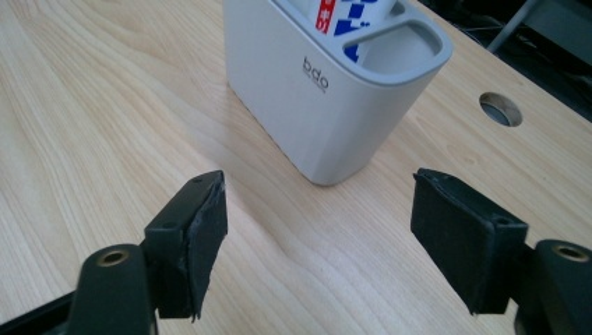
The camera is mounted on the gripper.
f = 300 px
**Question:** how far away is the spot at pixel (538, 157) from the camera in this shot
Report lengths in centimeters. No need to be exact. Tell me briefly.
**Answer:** Seen from the camera, the spot at pixel (538, 157) lies at a depth of 30 cm.

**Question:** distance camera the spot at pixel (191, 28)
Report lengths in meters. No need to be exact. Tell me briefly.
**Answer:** The spot at pixel (191, 28) lies at roughly 0.30 m from the camera.

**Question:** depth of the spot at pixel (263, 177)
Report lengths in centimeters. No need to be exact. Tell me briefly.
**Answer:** The spot at pixel (263, 177) lies at roughly 23 cm from the camera.

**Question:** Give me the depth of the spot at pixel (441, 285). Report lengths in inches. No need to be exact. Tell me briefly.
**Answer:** The range from the camera to the spot at pixel (441, 285) is 8 in.

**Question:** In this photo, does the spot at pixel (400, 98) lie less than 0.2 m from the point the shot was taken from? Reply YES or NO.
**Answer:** YES

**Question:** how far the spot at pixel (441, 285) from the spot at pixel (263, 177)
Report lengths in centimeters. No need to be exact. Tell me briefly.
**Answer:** Straight-line distance, the spot at pixel (441, 285) to the spot at pixel (263, 177): 15 cm.

